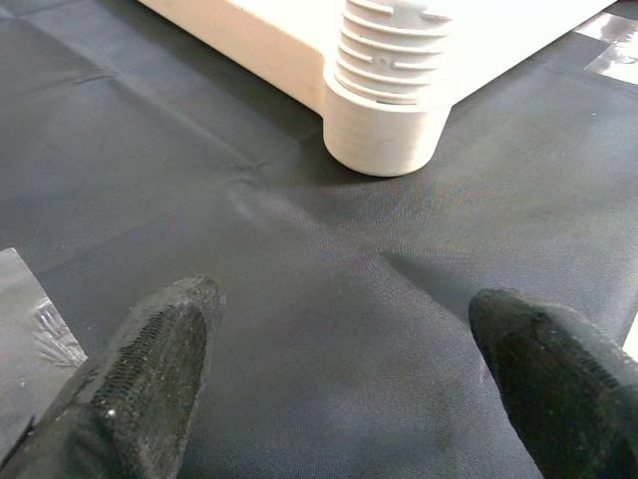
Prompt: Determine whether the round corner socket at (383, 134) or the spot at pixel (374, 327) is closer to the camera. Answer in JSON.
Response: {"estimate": "spot at pixel (374, 327)"}

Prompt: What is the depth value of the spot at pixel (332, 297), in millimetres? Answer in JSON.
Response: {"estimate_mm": 150}

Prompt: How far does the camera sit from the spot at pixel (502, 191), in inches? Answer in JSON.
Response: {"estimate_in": 7.4}

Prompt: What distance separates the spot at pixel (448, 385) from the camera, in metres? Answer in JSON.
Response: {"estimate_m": 0.130}

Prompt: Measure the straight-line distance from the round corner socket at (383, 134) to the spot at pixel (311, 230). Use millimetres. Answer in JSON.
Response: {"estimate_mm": 51}

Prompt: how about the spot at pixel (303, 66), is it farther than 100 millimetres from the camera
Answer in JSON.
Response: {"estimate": true}

